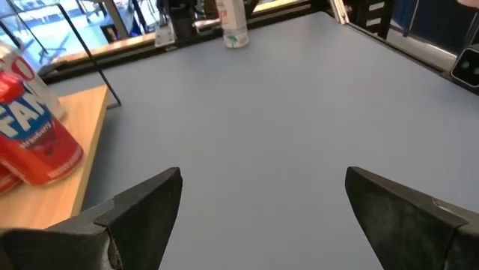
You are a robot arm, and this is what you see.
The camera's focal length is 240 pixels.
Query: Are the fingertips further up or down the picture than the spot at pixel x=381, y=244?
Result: Up.
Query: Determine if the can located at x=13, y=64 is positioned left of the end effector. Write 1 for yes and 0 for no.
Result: 1
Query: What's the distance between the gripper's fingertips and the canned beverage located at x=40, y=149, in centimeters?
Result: 25.8cm.
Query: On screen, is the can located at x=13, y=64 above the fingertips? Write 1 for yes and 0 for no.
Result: 1.
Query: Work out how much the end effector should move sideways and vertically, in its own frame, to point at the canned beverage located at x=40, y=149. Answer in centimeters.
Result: Left 21.9cm and down 4.0cm.
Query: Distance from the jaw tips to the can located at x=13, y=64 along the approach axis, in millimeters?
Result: 224mm.
